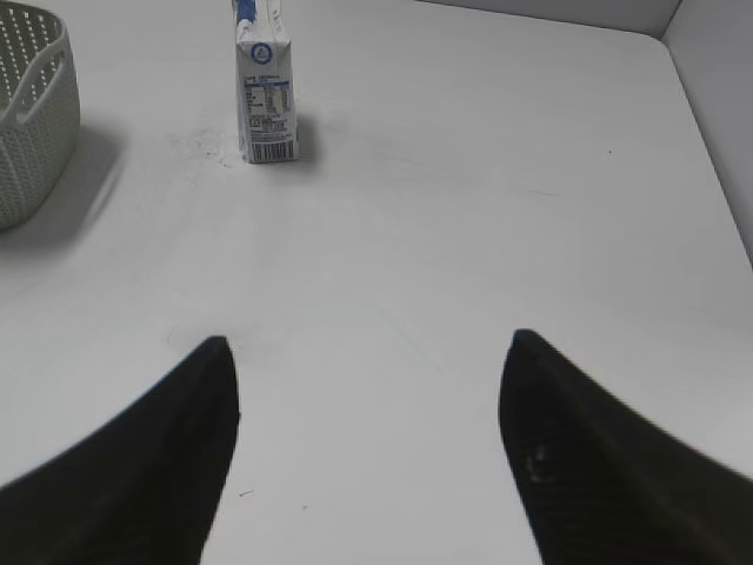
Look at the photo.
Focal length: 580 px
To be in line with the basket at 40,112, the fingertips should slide 7.8 inches to the left.
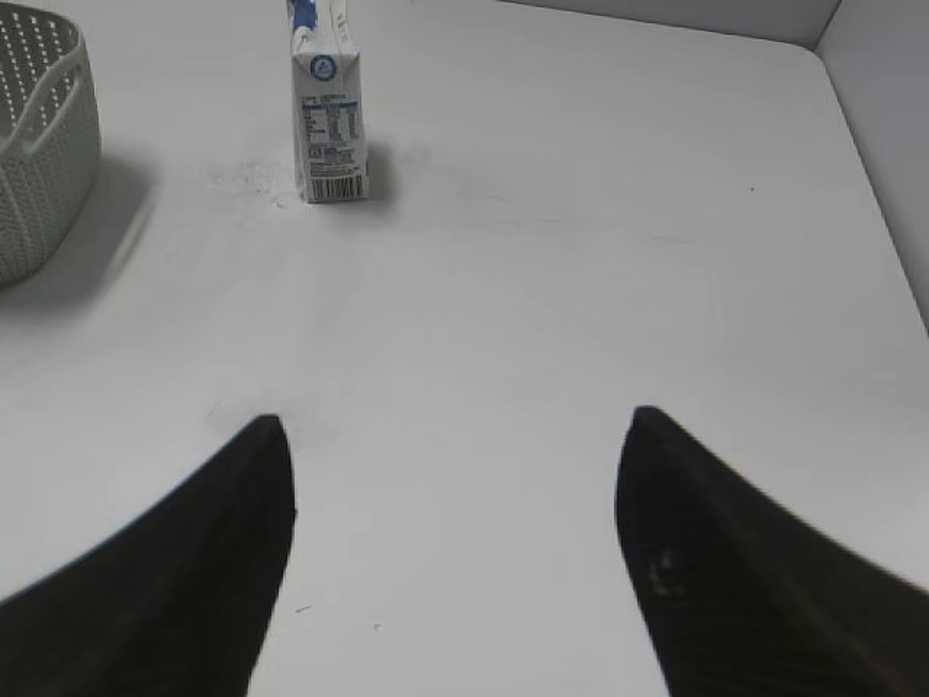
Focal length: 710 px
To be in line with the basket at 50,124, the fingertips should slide 8.1 inches to the left.
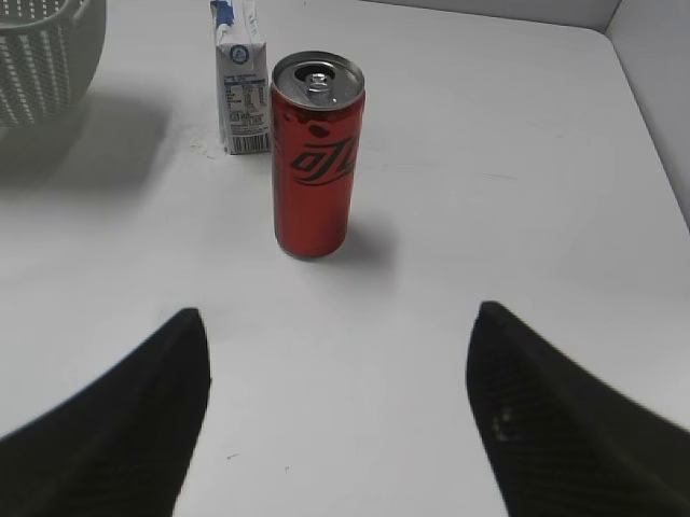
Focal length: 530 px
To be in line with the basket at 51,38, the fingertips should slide 6.9 inches to the left.
